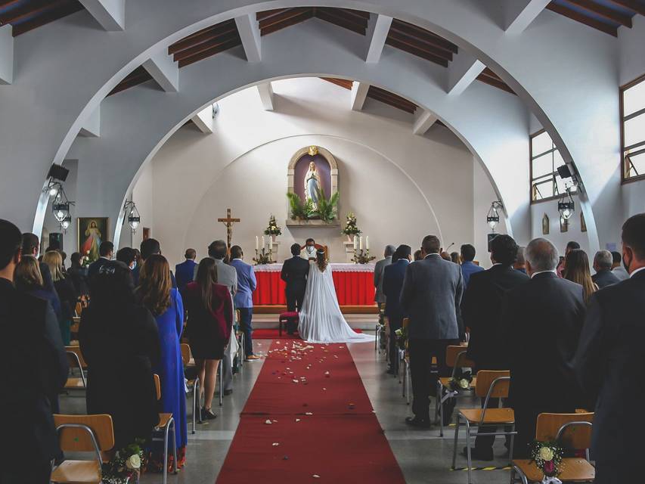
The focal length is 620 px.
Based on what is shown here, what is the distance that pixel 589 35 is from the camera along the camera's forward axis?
30.7 ft

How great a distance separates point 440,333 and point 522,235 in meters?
7.95

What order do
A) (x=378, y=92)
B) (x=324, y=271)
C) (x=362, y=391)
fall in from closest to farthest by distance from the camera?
(x=362, y=391) → (x=324, y=271) → (x=378, y=92)

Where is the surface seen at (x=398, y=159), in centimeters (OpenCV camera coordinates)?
(206, -221, 1677)

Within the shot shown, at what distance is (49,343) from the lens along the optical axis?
7.93 feet

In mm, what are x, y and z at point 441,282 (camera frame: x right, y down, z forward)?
(1052, 359, 5517)

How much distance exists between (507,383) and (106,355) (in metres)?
2.68

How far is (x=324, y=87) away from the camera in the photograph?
54.9 ft

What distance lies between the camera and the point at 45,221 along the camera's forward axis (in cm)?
1638

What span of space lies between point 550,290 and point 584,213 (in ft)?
21.1

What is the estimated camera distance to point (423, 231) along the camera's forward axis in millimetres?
17020

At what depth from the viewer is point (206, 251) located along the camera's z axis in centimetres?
1727

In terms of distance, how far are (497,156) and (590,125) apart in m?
3.70

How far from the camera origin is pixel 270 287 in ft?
45.2

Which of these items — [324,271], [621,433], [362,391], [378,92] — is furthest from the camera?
[378,92]

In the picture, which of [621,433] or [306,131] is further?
[306,131]

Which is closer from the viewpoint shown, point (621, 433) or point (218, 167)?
point (621, 433)

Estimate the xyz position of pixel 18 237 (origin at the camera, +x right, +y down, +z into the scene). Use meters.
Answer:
(-1.21, -0.02, 2.43)

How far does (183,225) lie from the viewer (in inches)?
668

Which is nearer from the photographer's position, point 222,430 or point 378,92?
point 222,430

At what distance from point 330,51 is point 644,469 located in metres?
10.6

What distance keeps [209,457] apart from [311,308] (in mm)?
6085

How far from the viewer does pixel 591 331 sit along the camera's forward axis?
234cm
